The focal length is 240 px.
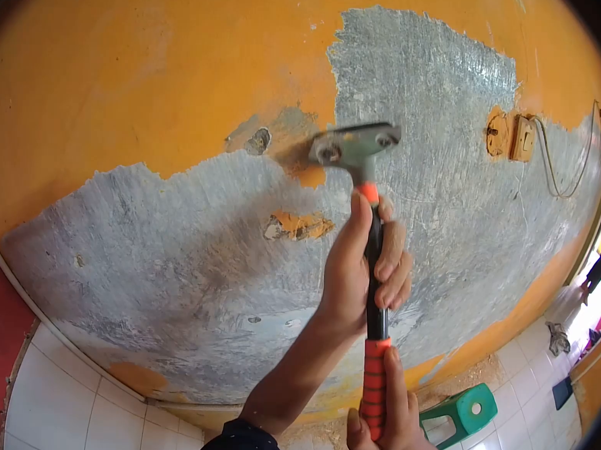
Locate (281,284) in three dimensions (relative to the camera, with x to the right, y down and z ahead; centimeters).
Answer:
(-2.6, 8.6, 33.7)

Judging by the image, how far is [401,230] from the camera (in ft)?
0.627

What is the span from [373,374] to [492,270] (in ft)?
1.723

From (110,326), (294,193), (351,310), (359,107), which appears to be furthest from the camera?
(110,326)

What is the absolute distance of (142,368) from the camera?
18.04 inches

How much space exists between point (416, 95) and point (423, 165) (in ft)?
0.298

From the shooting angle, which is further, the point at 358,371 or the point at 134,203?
the point at 358,371

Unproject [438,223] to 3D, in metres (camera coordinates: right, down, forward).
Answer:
(0.217, -0.005, 0.328)

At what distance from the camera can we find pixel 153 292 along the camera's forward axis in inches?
12.23

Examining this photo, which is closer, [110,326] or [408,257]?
[408,257]

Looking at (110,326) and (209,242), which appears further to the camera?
(110,326)

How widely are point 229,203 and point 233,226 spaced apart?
0.031 metres

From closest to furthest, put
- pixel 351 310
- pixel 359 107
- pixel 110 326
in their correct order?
pixel 351 310 < pixel 359 107 < pixel 110 326

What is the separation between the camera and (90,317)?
321mm

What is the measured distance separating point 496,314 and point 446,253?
70.3cm

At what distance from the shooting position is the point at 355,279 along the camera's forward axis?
179 millimetres

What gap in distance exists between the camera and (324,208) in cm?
27.9

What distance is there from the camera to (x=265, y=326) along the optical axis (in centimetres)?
39.3

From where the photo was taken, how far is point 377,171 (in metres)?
0.264

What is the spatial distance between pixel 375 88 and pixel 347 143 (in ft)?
0.239

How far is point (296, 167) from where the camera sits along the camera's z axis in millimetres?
246

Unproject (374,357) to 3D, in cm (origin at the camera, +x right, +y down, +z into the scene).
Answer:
(6.5, 11.2, 17.2)

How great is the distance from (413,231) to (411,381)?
1.000 metres
